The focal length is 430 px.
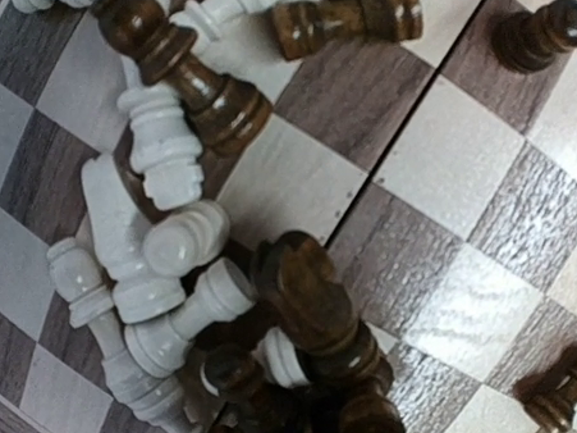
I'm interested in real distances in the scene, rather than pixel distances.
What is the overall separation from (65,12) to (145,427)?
12.0 cm

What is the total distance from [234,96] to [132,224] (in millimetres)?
35

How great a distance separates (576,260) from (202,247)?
0.098 m

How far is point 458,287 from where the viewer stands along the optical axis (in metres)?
0.102

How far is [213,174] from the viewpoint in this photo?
10.3cm

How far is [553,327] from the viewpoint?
0.102 m

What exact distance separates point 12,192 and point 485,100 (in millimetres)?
131

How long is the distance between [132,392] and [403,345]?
0.070m

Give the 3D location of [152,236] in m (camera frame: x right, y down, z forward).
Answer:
(-0.026, 0.004, 0.080)

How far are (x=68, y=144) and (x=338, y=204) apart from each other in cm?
7.3

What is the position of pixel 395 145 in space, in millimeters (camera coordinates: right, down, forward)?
(25, -17, 99)

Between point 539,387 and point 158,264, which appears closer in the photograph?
point 158,264

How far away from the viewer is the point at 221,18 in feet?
0.290

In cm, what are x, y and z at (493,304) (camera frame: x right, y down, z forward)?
(5.3, 2.3, 10.2)

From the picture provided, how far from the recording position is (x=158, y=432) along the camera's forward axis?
0.115 m

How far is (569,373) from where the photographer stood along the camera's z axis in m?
0.100

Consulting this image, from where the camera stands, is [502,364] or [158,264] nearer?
[158,264]

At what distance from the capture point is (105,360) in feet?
0.319

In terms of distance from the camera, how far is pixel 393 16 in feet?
0.264

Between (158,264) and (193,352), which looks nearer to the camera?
(158,264)

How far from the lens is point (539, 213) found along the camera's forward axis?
0.323ft
